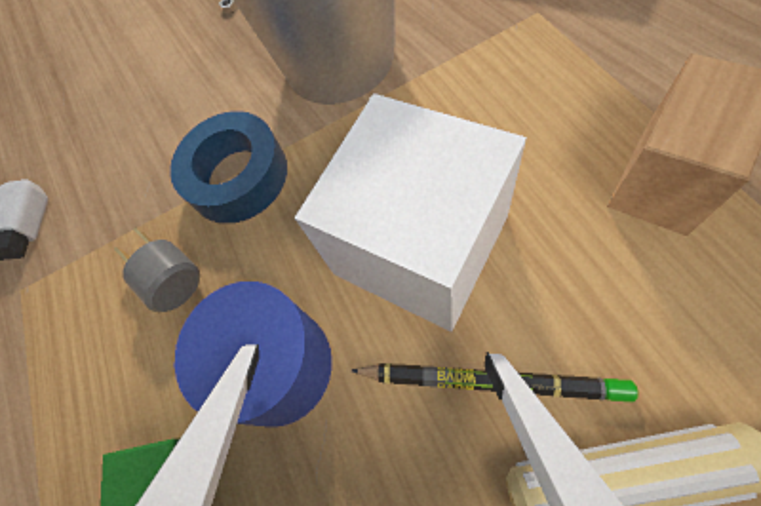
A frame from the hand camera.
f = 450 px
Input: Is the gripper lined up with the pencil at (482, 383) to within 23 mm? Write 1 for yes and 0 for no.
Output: 0
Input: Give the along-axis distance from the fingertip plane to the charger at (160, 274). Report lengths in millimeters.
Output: Roughly 49 mm ahead of the tips.
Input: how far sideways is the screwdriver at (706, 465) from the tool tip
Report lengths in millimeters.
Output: About 95 mm to the right.
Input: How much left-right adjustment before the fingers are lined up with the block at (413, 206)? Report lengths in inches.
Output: Looks like 0.5 in to the right.
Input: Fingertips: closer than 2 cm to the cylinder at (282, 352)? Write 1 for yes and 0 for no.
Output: 0
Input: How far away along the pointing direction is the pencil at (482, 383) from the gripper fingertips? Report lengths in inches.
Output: 0.5 in from the fingertips.
